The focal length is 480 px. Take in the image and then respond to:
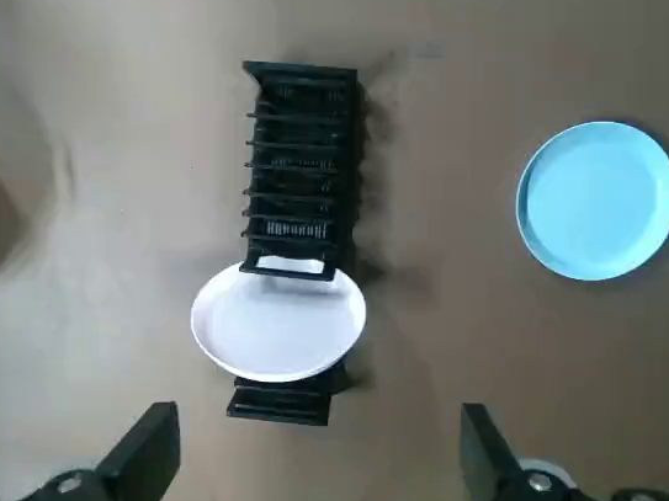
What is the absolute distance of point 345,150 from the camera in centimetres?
54.7

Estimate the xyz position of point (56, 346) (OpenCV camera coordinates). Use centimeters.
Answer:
(-37.4, 12.9, 65.0)

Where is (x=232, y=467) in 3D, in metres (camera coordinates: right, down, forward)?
(-0.140, 0.297, 0.662)

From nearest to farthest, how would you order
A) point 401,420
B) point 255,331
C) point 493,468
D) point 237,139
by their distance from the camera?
point 493,468 < point 255,331 < point 237,139 < point 401,420

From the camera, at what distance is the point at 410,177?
0.574 metres

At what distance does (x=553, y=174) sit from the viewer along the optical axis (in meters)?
0.554

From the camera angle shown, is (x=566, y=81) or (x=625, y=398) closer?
(x=566, y=81)

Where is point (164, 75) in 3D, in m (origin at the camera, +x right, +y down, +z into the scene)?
(-0.206, -0.212, 0.577)

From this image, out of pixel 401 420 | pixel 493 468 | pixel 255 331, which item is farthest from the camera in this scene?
pixel 401 420

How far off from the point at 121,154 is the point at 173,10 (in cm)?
18.5

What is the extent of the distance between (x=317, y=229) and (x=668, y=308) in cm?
44.4

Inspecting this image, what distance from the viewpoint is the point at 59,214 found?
24.34 inches

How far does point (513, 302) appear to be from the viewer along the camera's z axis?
0.590 metres

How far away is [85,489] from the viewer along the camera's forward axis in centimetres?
9.7

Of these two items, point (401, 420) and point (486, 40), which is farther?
point (401, 420)

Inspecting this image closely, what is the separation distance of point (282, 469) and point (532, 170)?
50.9cm

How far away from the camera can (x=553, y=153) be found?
54.9 cm

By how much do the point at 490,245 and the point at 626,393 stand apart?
26.3cm

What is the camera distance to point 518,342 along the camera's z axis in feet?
1.964

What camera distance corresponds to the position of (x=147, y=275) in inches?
24.54

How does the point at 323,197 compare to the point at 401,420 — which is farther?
the point at 401,420

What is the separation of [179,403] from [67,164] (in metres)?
0.343

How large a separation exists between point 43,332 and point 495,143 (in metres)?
0.634
